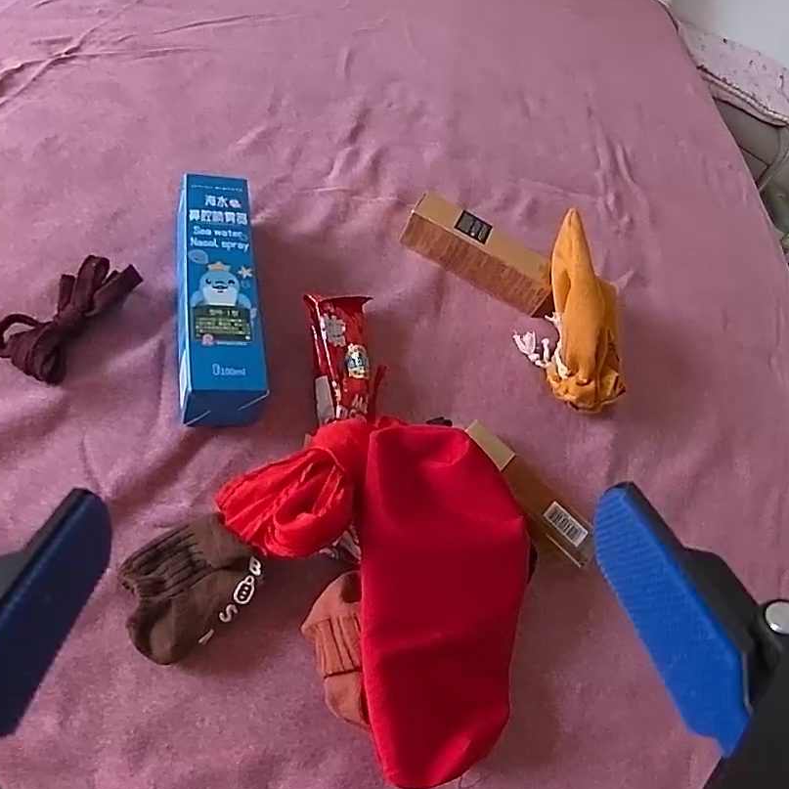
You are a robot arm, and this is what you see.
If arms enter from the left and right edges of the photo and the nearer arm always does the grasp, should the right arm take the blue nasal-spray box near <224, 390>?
No
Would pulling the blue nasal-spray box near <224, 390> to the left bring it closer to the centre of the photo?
No
